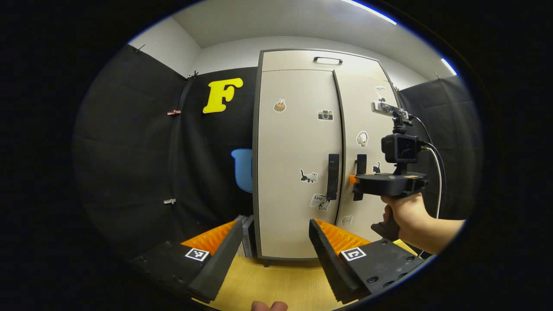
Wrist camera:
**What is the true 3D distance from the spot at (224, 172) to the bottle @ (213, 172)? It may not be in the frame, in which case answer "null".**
null

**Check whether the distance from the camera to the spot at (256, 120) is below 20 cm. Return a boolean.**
False

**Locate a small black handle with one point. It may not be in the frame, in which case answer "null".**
(327, 59)

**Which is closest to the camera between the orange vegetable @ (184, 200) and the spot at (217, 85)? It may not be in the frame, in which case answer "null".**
null

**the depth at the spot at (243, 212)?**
84.2 cm.

